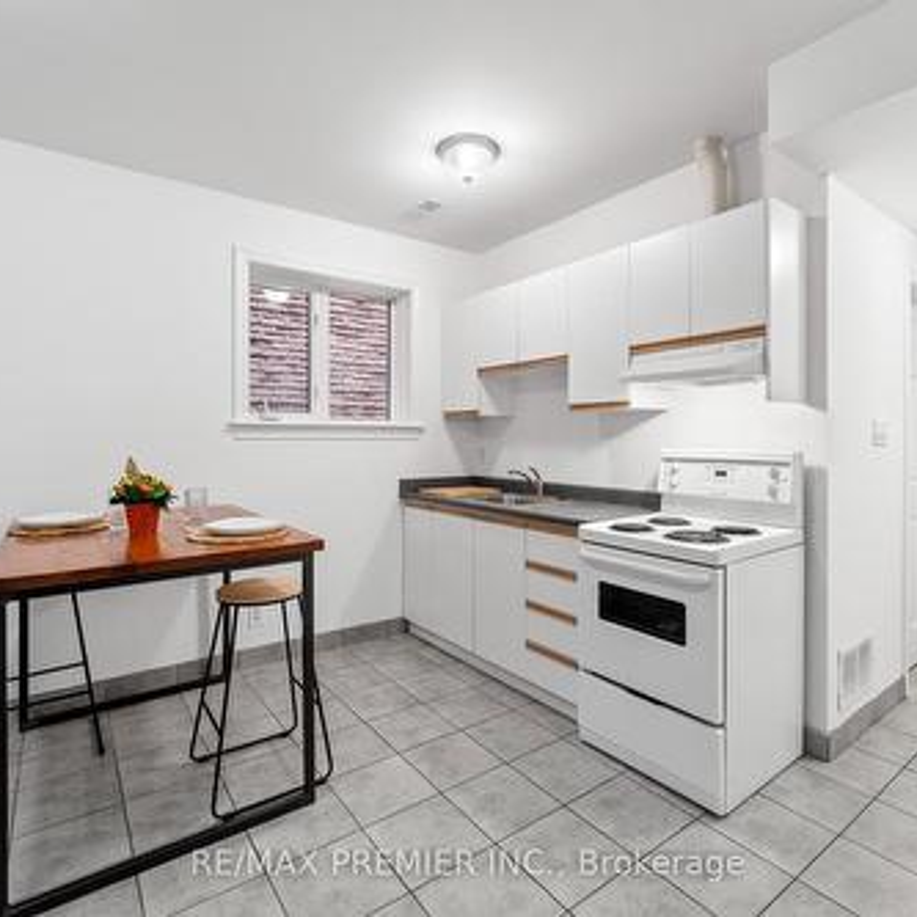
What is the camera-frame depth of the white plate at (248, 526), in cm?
195.0
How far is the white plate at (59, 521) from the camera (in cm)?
218.9
